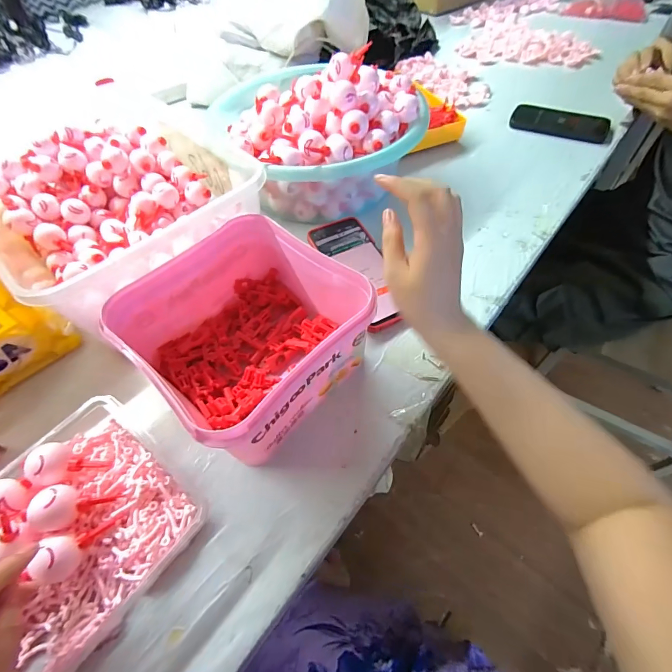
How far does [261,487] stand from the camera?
0.339 m

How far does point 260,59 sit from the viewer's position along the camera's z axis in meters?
0.716

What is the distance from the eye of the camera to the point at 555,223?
518 millimetres

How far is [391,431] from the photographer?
1.187 feet

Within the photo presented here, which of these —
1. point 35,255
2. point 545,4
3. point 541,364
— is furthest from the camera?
point 545,4

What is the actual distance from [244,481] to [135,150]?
19.96 inches

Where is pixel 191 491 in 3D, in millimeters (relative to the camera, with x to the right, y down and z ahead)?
(-133, 143, 333)

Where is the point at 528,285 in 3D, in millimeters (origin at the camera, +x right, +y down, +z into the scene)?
(388, -103, 728)

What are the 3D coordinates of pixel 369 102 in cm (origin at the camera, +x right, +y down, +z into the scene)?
(4.3, -30.0, 46.5)

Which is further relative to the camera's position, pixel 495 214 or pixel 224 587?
pixel 495 214

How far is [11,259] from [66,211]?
9.6 centimetres

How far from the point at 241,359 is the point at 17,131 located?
47.51 inches

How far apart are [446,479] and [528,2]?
137.3 centimetres

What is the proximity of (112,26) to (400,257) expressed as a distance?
5.158ft

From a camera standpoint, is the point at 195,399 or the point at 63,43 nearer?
the point at 195,399

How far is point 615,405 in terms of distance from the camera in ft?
3.966

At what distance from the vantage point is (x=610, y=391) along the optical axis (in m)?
1.206

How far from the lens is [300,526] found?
318 mm

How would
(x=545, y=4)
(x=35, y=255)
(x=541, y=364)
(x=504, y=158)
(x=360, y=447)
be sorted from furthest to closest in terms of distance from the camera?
(x=545, y=4) > (x=541, y=364) > (x=504, y=158) > (x=35, y=255) > (x=360, y=447)

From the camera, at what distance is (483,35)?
91.6 cm

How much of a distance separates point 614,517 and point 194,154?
62.1 centimetres

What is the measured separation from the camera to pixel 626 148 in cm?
116.4

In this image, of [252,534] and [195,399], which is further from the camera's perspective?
[195,399]
